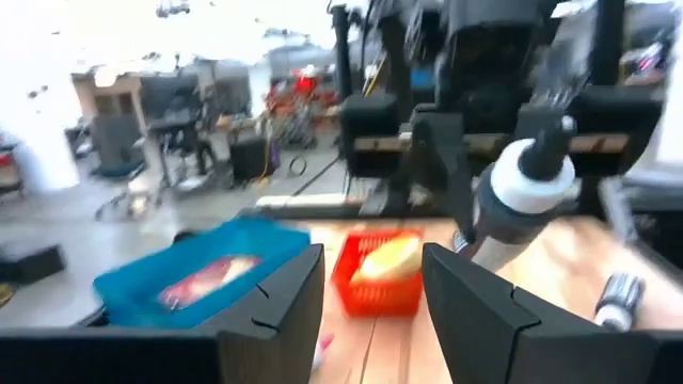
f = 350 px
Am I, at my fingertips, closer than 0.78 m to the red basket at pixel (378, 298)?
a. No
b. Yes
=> b
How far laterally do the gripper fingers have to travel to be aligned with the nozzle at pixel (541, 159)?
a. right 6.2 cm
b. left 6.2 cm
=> a
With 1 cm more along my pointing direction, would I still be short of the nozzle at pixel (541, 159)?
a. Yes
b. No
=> a
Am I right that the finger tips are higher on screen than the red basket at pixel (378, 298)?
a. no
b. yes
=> b
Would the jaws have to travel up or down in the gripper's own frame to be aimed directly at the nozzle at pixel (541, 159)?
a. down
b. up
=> b
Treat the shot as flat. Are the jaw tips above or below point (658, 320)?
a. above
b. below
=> a
